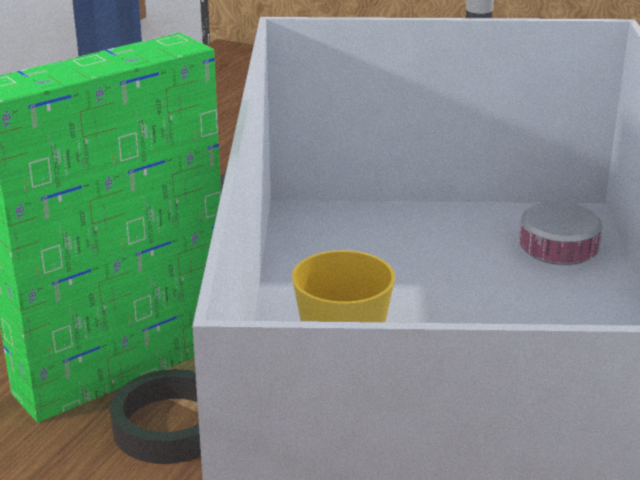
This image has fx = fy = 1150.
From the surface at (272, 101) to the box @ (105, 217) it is 1.3 feet.
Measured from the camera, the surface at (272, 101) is 4.2 feet away.
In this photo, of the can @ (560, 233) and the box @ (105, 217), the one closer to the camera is the box.
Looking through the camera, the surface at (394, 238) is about 4.1 feet away.
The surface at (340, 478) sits 2.5 feet from the camera.
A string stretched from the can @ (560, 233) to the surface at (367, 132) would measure 0.8 feet.
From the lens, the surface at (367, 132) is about 4.2 feet away.
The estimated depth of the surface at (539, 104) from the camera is 4.2 feet.
